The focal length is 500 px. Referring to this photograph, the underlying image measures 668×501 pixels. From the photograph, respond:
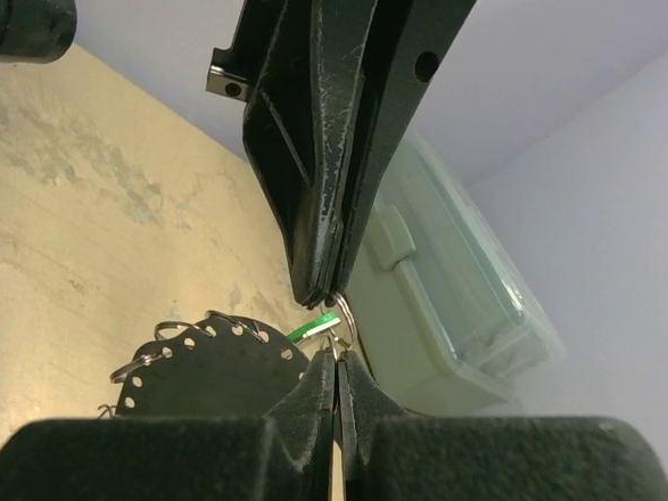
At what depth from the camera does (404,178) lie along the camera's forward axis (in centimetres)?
75.7

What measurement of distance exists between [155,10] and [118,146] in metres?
0.196

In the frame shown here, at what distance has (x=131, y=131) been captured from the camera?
1.790ft

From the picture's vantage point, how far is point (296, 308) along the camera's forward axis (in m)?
0.605

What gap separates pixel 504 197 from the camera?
0.928m

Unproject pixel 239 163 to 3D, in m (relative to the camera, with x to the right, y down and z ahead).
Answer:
(-0.138, -0.127, 0.727)

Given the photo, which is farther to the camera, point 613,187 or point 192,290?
point 613,187

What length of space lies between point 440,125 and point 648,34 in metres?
0.382

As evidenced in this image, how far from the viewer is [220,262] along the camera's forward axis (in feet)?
1.745

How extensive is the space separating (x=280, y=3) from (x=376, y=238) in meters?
0.562

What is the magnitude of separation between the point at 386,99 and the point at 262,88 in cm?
5.0

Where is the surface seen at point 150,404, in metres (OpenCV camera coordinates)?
(-0.060, 0.050, 0.161)

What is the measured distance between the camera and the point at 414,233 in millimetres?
695

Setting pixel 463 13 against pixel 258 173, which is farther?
pixel 258 173

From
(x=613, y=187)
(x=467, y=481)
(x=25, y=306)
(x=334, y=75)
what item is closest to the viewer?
(x=467, y=481)

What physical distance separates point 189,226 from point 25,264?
19.8cm

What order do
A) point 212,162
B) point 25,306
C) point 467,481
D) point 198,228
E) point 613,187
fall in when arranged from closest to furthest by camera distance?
point 467,481 < point 25,306 < point 198,228 < point 212,162 < point 613,187

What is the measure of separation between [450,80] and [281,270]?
1.373 feet

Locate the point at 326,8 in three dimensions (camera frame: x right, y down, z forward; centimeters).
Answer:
(-0.2, -6.8, 13.9)

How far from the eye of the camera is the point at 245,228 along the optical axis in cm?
62.3

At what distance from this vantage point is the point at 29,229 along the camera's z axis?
1.180 ft

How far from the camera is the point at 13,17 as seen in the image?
26.7 cm

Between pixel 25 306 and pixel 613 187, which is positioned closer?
pixel 25 306
